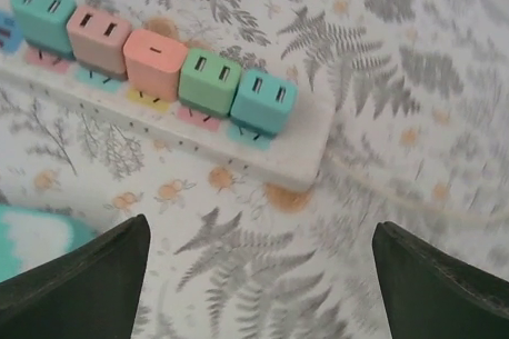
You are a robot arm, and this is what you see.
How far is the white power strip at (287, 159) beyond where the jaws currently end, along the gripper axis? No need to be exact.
15 cm
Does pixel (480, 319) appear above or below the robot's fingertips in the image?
below
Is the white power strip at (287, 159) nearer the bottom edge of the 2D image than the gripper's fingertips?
no
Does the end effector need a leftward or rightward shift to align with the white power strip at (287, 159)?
right
